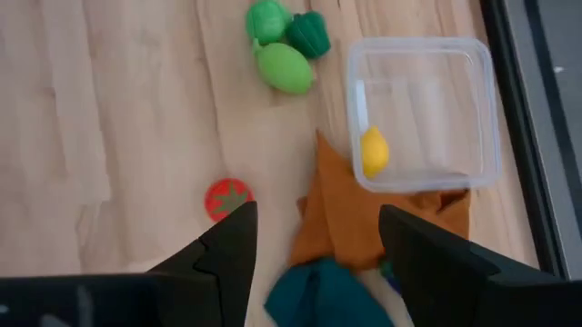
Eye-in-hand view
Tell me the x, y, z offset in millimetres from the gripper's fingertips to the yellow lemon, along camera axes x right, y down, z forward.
87, -47, 234

